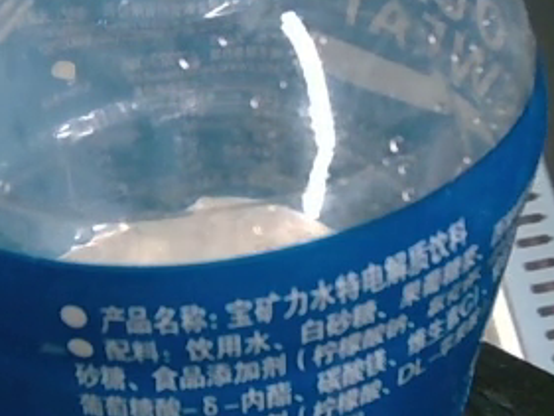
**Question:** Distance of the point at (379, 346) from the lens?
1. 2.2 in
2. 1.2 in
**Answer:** 1. 2.2 in

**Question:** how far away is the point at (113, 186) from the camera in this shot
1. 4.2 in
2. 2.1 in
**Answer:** 2. 2.1 in

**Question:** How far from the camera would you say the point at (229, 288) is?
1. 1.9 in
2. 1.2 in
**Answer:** 1. 1.9 in

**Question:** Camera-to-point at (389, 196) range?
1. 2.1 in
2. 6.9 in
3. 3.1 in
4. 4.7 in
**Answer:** 1. 2.1 in

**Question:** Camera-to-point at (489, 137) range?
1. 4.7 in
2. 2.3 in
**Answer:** 2. 2.3 in

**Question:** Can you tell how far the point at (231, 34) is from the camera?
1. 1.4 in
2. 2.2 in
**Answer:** 2. 2.2 in

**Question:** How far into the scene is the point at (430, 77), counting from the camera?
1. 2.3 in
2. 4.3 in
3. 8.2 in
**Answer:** 1. 2.3 in

